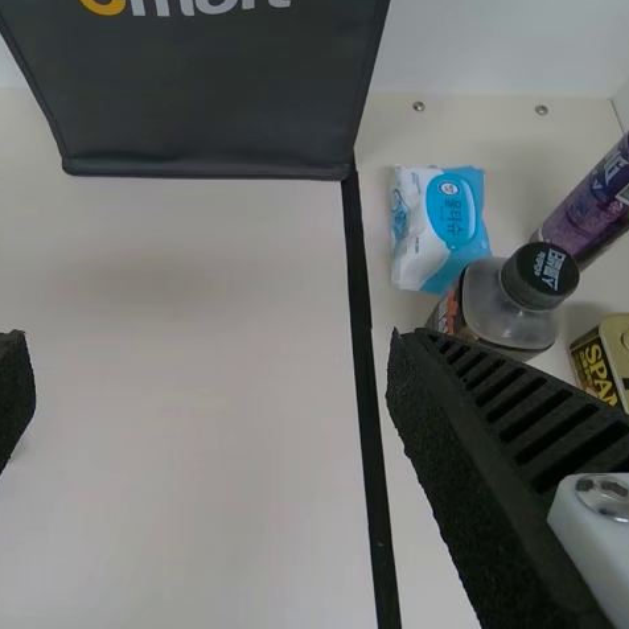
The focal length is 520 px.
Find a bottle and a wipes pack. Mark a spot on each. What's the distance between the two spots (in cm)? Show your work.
Bottle: pixel (501, 304), depth ≈ 33.5 cm
Wipes pack: pixel (439, 231), depth ≈ 45.7 cm
Offset in the image plane ≈ 6.6 cm
Depth offset = 45.7 − 33.5 = 12.2 cm
Distance = √(offset in the image plane² + depth offset²) = √(6.6² + 12.2²) = 13.9 cm
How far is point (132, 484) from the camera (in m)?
0.414
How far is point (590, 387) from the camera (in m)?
0.440
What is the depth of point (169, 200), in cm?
53.3
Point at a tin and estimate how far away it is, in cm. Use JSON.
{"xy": [621, 358], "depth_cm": 42.0}
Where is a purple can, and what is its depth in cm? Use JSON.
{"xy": [627, 186], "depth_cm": 39.5}
